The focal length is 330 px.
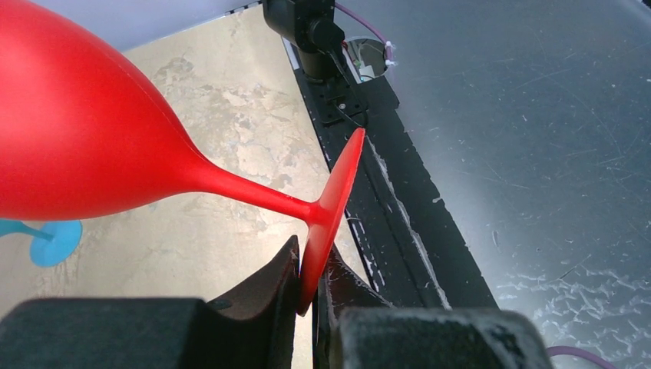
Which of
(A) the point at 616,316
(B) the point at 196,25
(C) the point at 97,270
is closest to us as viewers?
(A) the point at 616,316

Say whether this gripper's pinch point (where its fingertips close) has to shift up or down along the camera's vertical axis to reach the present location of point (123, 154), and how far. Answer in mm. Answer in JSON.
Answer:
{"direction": "up", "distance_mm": 36}

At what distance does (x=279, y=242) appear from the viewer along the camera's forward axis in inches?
15.93

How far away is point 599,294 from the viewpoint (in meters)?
0.32

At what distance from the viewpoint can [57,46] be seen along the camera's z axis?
100 millimetres

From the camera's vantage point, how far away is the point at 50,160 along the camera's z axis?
0.10 m

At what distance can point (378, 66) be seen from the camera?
1.626 ft

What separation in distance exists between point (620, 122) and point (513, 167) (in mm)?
145

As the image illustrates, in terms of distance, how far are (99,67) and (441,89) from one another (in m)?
0.43

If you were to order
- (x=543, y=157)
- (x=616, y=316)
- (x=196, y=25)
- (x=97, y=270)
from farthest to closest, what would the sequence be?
(x=196, y=25) → (x=97, y=270) → (x=543, y=157) → (x=616, y=316)

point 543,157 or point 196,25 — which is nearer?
point 543,157

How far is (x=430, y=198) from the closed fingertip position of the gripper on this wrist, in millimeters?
274

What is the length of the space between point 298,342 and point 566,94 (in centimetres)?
45.2

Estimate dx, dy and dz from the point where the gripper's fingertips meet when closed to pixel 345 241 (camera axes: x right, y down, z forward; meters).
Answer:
(0.026, 0.038, 0.244)

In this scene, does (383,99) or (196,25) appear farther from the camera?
(196,25)

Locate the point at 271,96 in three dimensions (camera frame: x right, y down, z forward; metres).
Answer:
(-0.092, -0.142, 0.515)

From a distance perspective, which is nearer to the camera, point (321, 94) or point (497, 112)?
point (497, 112)

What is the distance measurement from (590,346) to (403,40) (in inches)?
17.74

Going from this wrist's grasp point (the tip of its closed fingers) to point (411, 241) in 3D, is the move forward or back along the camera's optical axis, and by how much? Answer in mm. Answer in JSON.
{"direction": "forward", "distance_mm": 226}

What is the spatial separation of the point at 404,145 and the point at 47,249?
50.3cm

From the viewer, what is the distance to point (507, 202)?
1.231 ft

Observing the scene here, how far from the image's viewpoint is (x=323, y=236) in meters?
0.11

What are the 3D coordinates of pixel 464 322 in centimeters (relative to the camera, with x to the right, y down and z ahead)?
(1.3, 1.4, 3.3)

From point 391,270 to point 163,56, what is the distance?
0.55 metres

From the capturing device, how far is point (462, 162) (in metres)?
0.41

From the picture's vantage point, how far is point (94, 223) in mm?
459

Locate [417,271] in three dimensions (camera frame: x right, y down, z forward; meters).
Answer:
(0.095, 0.091, 0.359)
